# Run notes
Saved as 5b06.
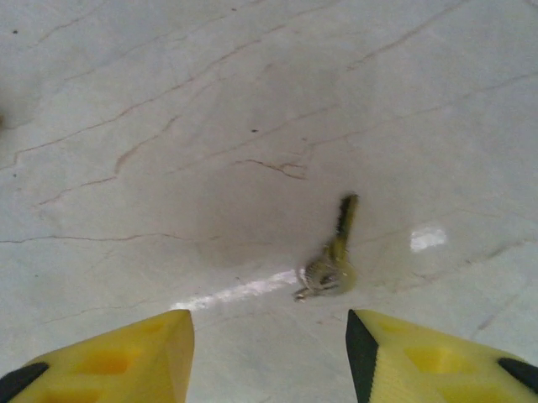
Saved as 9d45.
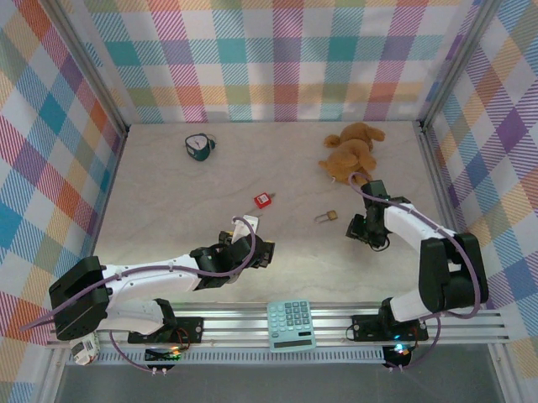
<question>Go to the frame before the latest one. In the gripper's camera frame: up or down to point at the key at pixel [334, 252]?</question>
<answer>up</answer>
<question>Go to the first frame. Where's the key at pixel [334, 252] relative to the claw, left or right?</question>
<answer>right</answer>
